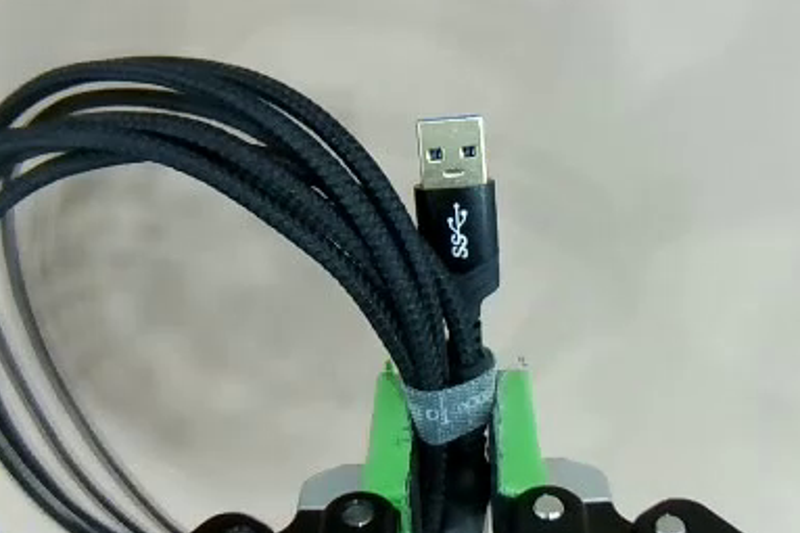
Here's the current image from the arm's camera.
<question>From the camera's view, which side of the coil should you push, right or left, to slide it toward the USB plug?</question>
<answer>Left.</answer>
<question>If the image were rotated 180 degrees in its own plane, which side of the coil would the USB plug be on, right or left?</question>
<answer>Left.</answer>
